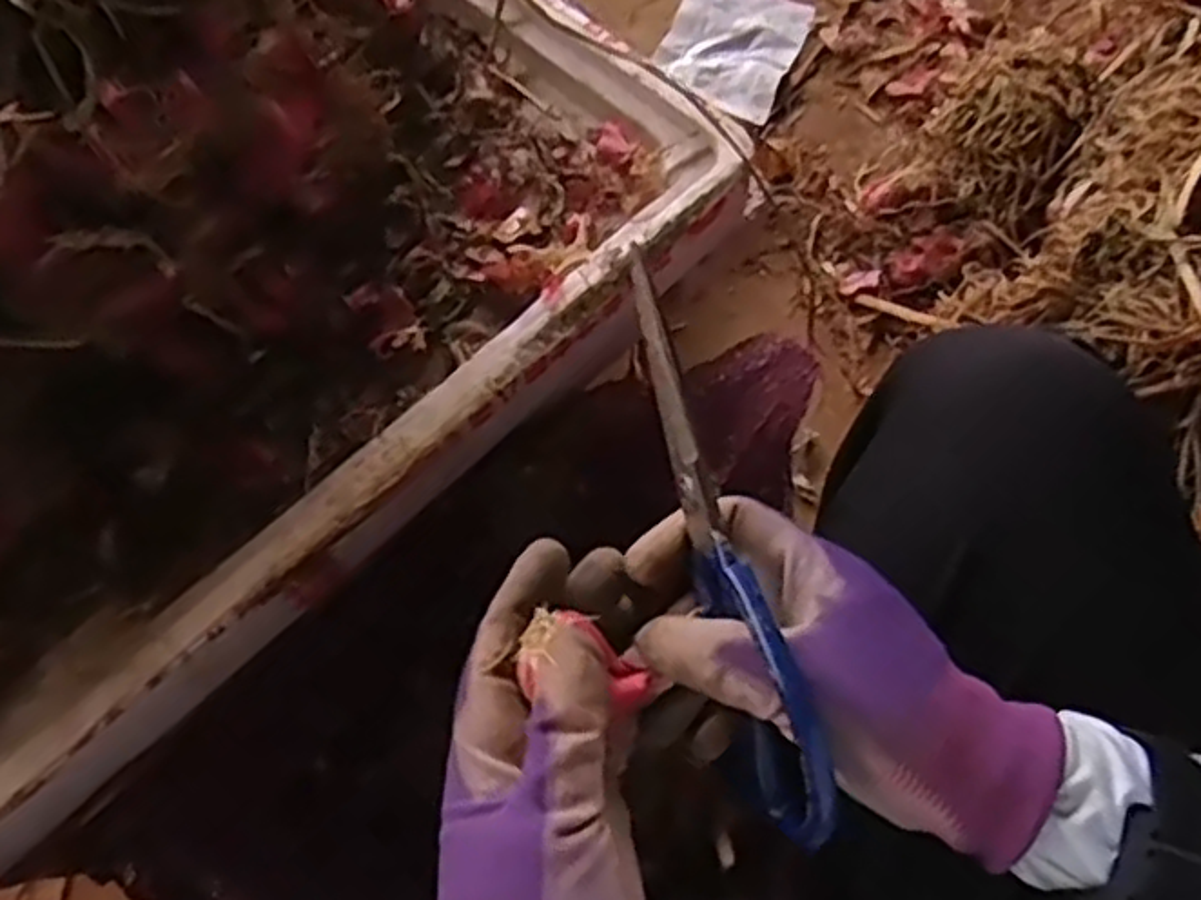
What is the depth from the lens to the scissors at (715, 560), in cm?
34.8
